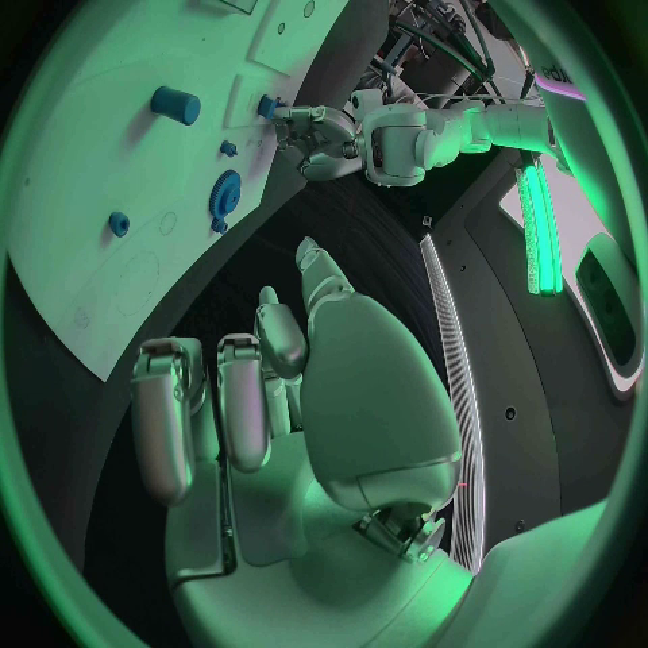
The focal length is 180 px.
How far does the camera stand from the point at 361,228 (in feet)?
4.92

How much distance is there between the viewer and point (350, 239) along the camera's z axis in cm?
128.0

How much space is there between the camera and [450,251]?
193.7 cm

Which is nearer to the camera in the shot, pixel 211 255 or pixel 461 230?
pixel 211 255

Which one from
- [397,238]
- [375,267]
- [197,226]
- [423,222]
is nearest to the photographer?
[197,226]

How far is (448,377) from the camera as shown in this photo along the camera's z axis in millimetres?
1338

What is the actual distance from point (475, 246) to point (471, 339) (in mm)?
971

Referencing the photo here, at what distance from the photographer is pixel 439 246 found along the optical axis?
7.169 feet

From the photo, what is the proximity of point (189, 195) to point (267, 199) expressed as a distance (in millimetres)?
294

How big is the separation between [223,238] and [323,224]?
955 millimetres

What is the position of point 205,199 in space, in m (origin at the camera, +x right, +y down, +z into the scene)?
(-0.148, -0.131, 0.189)

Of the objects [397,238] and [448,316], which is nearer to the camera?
[448,316]

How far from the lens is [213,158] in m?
0.16

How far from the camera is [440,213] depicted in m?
2.32

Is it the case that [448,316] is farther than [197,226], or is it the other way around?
[448,316]

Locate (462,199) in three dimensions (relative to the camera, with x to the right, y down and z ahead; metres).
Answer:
(2.159, -1.508, 1.985)

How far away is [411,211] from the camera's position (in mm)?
2485

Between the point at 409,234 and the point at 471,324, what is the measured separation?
169.8cm

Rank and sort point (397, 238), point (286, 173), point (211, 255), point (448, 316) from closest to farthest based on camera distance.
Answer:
point (211, 255)
point (286, 173)
point (448, 316)
point (397, 238)

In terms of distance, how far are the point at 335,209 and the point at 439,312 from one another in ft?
4.62

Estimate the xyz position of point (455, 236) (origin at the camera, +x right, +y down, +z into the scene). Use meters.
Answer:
(1.827, -0.934, 1.922)

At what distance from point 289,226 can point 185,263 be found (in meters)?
0.78

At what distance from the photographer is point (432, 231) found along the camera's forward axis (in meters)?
2.45
